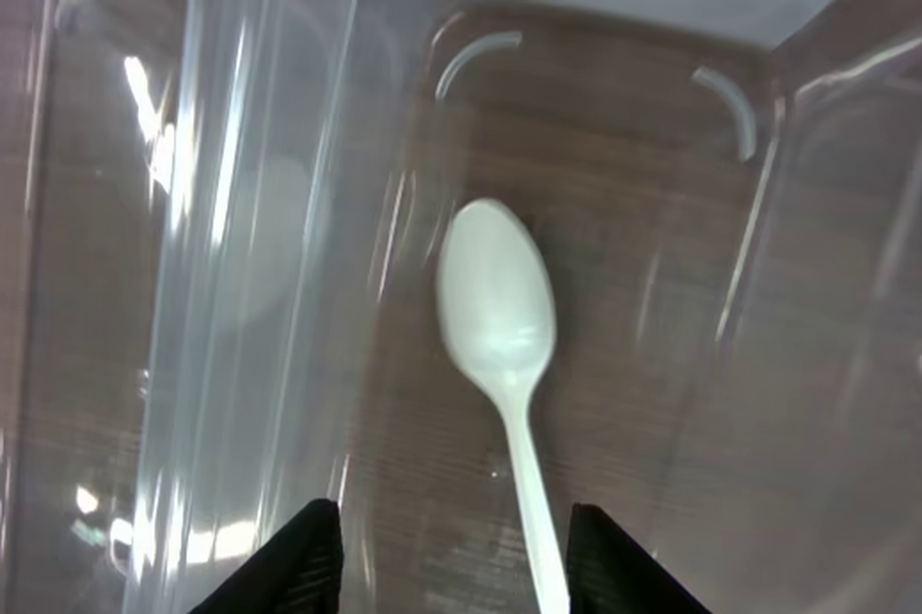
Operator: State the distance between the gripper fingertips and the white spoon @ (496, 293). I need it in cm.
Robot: 10.4 cm
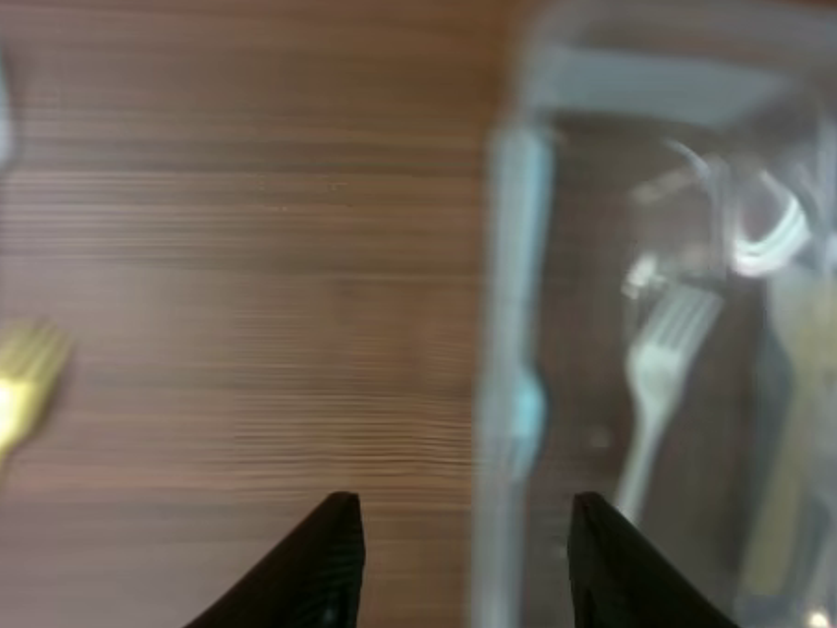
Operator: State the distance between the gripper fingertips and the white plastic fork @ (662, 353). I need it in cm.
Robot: 20.9 cm
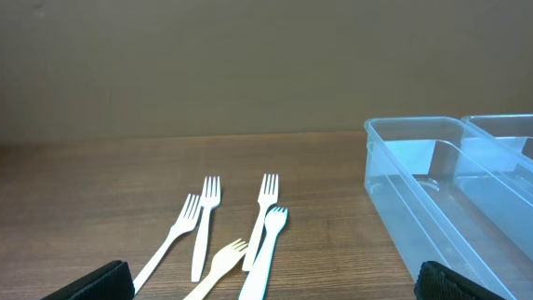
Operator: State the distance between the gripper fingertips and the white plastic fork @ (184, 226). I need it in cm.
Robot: 30.6 cm
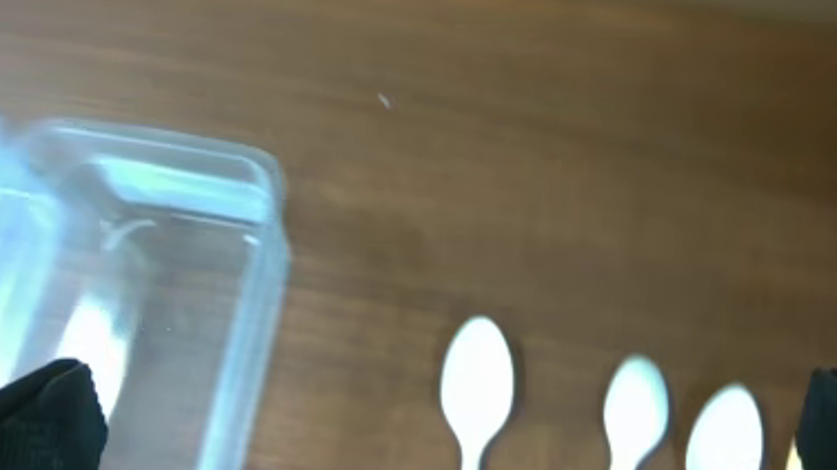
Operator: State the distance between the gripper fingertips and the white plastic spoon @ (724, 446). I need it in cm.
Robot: 34.0 cm
